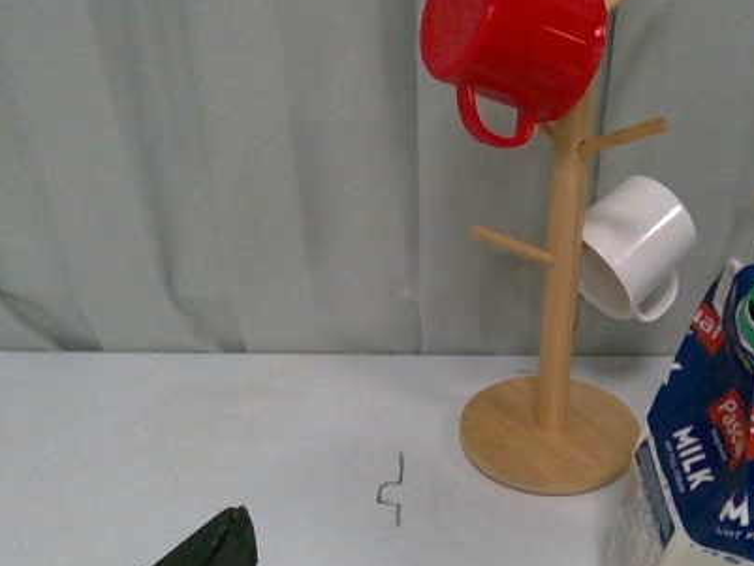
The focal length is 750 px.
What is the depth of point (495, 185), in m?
0.523
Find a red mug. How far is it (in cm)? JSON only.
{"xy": [514, 31], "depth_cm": 34.6}
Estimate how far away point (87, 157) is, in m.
0.507
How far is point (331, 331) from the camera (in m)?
0.612
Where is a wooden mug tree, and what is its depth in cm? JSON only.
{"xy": [551, 435], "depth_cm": 52.1}
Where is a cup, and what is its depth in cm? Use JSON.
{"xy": [640, 232], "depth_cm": 46.2}
